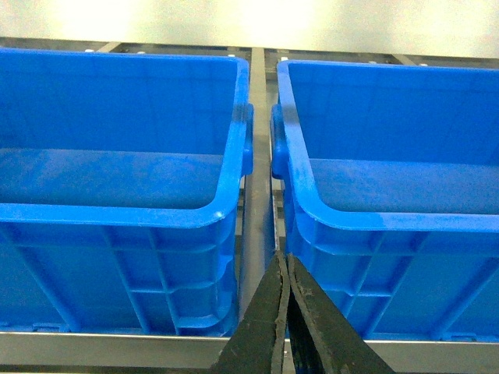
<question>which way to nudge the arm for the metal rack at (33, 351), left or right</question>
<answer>left</answer>
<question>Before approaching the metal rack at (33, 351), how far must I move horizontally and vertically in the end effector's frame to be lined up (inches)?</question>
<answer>left 8.2 in, down 7.6 in</answer>
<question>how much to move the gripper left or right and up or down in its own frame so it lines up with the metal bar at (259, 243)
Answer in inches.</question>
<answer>left 0.2 in, down 6.4 in</answer>
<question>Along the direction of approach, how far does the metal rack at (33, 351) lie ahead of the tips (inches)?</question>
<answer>3.8 in</answer>
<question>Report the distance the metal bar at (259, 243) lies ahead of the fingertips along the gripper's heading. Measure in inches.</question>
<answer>8.4 in</answer>
